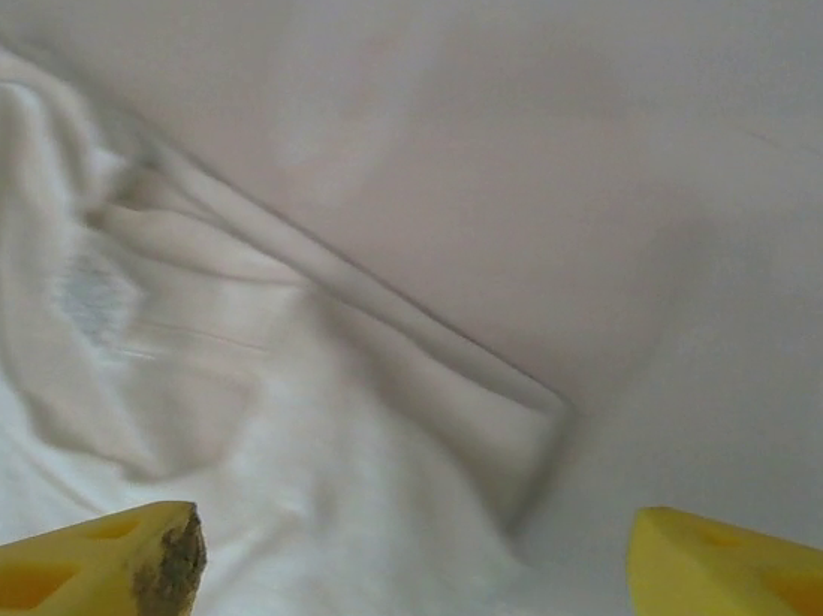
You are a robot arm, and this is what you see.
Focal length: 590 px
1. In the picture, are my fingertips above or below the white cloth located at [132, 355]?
below
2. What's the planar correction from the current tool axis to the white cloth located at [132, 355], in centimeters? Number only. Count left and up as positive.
[9.1, -2.3]
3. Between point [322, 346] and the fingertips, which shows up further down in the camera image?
the fingertips
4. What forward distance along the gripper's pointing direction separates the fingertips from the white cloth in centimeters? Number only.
9.5
